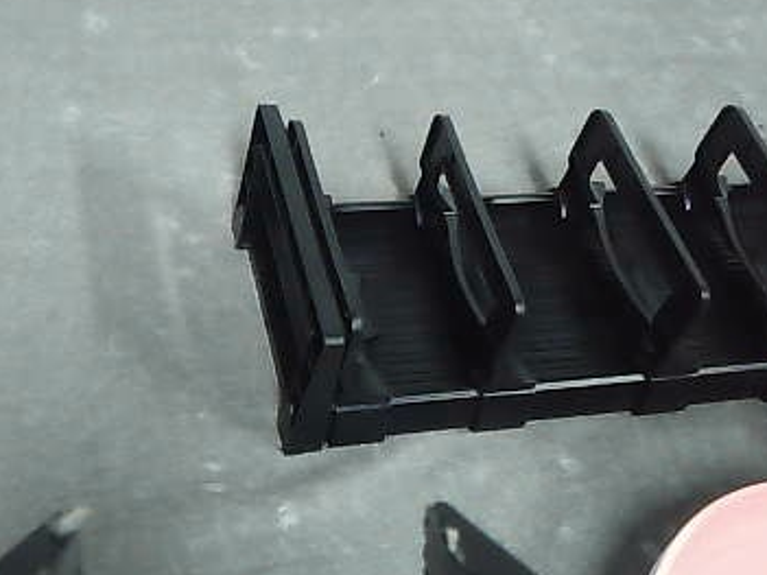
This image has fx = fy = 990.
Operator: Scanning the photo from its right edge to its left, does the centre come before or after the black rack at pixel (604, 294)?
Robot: after
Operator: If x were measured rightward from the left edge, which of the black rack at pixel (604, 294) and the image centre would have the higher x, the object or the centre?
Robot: the object
